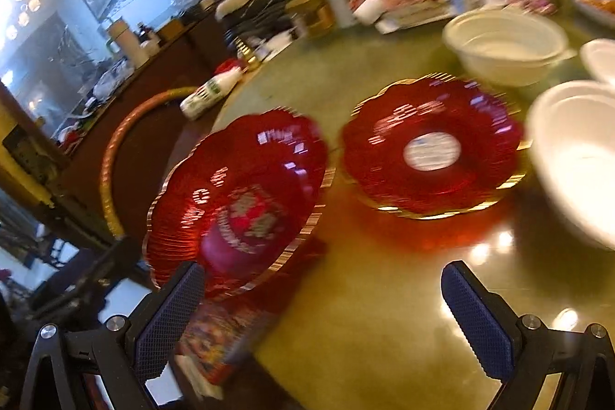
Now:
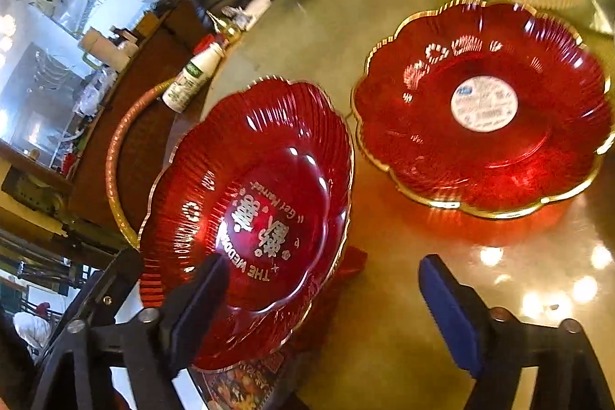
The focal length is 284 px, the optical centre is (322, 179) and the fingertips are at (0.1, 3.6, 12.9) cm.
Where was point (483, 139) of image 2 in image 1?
[426, 174]
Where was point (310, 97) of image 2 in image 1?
[310, 126]
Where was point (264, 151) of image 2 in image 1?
[267, 162]
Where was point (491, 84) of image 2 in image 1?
[441, 139]
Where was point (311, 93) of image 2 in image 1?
[311, 124]
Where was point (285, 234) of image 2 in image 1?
[272, 222]
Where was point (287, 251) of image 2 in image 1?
[271, 234]
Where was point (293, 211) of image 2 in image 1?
[281, 207]
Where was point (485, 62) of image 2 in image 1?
[440, 122]
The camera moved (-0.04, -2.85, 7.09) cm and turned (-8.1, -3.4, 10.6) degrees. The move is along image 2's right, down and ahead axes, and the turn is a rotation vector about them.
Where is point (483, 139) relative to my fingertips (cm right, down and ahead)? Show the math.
Match in image 1: (426, 174)
Lens distortion: too large to triangulate
Depth by eye ≈ 14.6 cm
Right of the camera ≈ 9.4 cm
Down from the camera ≈ -2.4 cm
Offset = (right, down, depth) - fingertips = (9.4, -2.4, 14.6) - (0.1, 3.6, 12.9) = (9.3, -6.0, 1.7) cm
Between the fingers? no
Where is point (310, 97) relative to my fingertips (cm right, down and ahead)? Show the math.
Match in image 1: (310, 126)
Lens distortion: too large to triangulate
Depth by eye ≈ 17.3 cm
Right of the camera ≈ -0.8 cm
Down from the camera ≈ -5.2 cm
Offset = (right, down, depth) - fingertips = (-0.8, -5.2, 17.3) - (0.1, 3.6, 12.9) = (-0.9, -8.8, 4.4) cm
Between the fingers? no
